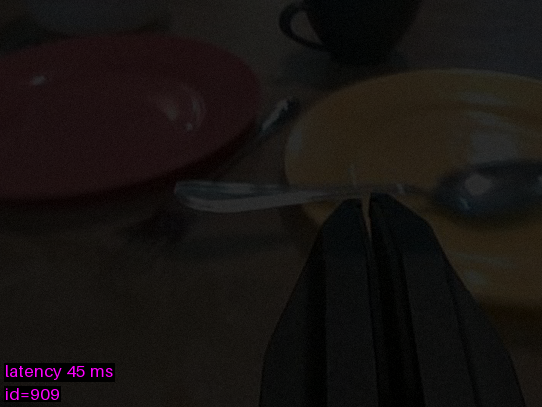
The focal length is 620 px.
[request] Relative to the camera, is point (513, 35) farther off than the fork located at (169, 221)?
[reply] Yes
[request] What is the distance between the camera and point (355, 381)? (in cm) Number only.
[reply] 6.9
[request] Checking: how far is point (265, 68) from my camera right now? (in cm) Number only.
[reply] 47.4
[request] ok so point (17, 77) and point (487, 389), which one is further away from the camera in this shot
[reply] point (17, 77)
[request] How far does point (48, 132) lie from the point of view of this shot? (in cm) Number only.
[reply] 39.7
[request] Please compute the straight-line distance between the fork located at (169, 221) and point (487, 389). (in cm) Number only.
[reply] 26.1
